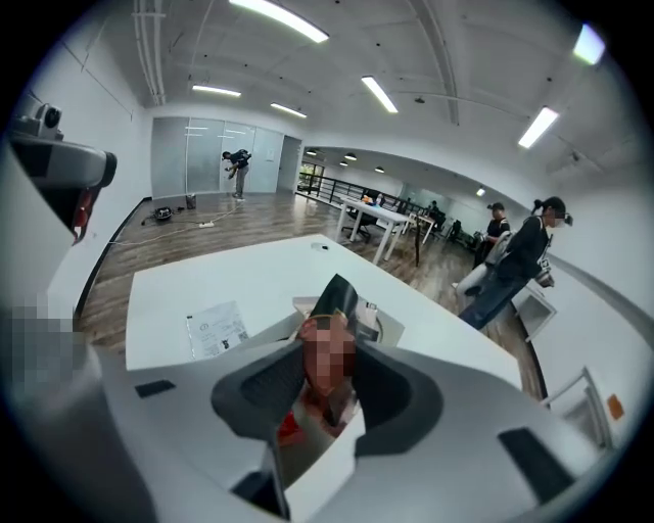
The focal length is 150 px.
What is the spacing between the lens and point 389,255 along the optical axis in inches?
92.16

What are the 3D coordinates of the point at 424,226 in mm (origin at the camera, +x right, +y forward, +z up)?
(3165, 4550, 1287)

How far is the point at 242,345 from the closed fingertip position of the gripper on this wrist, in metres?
0.079

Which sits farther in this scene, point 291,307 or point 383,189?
point 383,189

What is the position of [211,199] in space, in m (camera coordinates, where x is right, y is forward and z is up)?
(-3.055, 3.261, 1.701)

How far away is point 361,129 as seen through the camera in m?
3.651

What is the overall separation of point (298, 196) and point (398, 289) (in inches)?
231.69

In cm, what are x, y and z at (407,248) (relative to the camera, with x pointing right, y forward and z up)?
(171.6, 315.8, 35.9)

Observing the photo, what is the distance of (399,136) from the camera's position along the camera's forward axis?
3.147 m

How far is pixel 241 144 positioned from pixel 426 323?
5.958 metres

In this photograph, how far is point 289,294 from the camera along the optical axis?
0.291m

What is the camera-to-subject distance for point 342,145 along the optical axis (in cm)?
423.4

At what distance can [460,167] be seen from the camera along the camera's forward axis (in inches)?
99.63

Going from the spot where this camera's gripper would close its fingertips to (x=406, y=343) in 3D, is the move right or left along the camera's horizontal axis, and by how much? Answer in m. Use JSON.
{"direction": "right", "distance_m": 0.148}

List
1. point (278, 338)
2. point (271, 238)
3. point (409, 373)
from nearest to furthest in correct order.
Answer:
point (409, 373), point (278, 338), point (271, 238)

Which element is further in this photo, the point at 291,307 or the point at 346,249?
the point at 346,249

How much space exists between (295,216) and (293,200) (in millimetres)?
1645

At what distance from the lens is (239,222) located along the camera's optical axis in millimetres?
2422

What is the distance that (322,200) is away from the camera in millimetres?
5330

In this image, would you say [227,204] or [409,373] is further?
[227,204]

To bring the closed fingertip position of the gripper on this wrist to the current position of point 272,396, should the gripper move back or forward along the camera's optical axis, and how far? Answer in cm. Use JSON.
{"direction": "back", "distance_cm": 4.0}

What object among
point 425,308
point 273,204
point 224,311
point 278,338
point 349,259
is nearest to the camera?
point 278,338

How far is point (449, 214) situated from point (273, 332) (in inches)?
263.55

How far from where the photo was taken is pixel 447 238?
5.121 metres

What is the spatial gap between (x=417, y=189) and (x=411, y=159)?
5.103 ft

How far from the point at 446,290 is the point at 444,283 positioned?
0.236 meters

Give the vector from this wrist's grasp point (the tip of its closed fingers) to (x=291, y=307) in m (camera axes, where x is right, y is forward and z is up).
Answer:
(-0.059, 0.158, -0.023)
